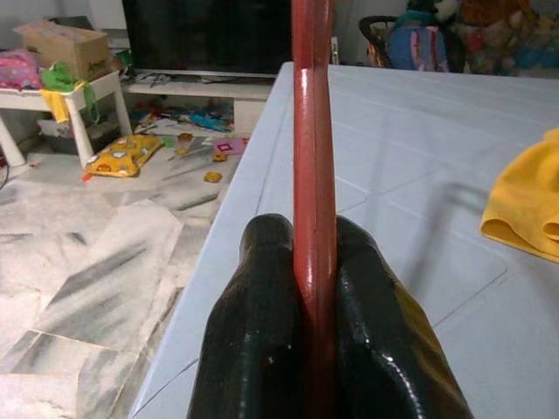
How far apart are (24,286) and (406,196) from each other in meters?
1.288

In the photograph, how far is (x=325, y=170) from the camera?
79 millimetres

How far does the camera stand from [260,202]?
1.009 ft

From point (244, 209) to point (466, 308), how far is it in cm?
17.5

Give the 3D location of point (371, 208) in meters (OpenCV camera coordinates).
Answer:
(0.075, -0.001, 0.306)

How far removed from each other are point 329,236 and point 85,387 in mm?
1057

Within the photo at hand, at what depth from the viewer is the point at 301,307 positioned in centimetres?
6.6

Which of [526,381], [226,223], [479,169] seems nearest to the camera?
[526,381]

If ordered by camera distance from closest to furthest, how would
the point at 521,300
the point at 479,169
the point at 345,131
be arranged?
the point at 521,300
the point at 479,169
the point at 345,131

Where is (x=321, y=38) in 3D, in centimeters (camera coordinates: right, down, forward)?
(0.9, -4.2, 8.7)

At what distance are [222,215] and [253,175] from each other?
7.0cm

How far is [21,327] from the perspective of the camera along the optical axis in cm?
102.3

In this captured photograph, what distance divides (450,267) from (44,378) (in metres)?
1.055

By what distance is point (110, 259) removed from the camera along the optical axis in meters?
1.261

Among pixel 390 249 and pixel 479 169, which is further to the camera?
pixel 479 169

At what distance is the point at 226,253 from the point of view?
252mm

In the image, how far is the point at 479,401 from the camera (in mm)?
171

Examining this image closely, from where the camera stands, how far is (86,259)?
125.9 cm

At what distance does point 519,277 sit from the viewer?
0.242 meters

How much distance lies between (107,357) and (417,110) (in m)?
0.964

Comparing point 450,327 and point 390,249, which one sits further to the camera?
point 390,249

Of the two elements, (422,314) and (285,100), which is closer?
(422,314)

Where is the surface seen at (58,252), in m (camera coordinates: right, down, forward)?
(-0.816, 0.157, 1.286)
